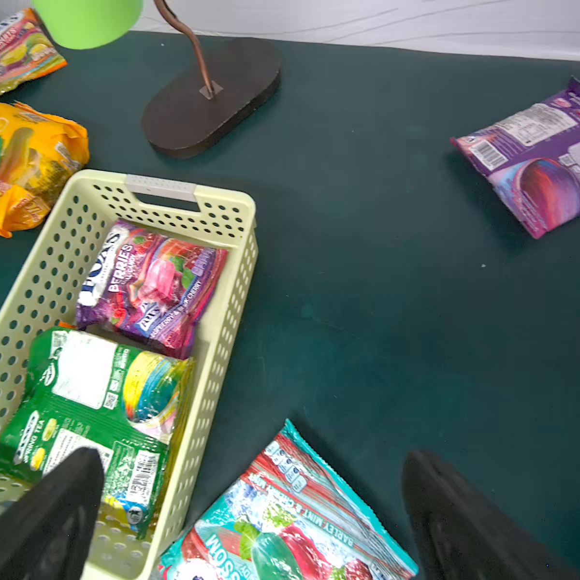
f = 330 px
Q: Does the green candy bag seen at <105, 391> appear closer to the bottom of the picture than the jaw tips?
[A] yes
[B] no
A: B
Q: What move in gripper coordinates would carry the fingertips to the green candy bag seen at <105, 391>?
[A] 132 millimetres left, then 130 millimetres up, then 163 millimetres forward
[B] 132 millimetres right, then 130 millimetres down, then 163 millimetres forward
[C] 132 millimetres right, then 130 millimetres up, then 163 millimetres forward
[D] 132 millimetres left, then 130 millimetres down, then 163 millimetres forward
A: D
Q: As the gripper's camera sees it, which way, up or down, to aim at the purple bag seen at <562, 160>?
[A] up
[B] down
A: A
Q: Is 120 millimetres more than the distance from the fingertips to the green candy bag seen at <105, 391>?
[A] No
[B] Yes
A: A
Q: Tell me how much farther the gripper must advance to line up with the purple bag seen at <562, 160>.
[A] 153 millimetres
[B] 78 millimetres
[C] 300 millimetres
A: C
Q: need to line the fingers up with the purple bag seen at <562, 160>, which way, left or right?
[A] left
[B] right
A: B
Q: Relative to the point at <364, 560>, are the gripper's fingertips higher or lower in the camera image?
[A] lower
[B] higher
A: B
